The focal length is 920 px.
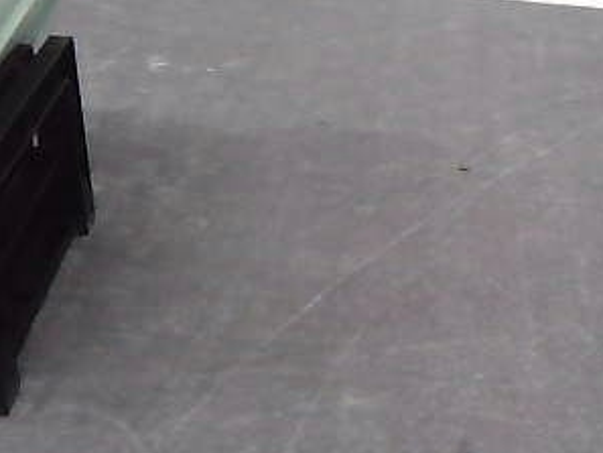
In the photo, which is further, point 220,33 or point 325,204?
point 220,33

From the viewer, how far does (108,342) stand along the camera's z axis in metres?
0.330

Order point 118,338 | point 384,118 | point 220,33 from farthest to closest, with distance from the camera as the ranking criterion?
point 220,33
point 384,118
point 118,338

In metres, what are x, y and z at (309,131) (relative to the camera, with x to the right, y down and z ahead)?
(0.004, -0.049, 0.481)

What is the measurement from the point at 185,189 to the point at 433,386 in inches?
6.43

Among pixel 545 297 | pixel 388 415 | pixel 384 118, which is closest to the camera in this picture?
pixel 388 415

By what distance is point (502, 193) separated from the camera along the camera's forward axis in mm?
431

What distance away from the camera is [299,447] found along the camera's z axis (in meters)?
0.286

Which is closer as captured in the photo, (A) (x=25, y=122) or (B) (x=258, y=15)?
(A) (x=25, y=122)

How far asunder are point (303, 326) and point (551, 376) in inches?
3.64

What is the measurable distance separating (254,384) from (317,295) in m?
0.056

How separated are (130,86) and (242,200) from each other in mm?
132

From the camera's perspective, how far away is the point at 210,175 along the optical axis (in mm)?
435

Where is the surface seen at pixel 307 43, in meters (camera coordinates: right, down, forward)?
(0.004, -0.115, 0.589)

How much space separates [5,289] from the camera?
0.300 meters

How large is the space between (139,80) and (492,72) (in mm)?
210

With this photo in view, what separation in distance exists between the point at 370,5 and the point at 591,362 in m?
0.402

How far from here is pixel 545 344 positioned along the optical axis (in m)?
0.333

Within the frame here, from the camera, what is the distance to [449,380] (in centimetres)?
31.4

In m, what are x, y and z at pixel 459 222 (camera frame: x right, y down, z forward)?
(0.071, -0.002, 0.407)

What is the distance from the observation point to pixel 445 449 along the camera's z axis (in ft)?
0.936

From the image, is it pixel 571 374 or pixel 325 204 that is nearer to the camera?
pixel 571 374

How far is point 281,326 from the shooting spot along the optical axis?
34.0 centimetres
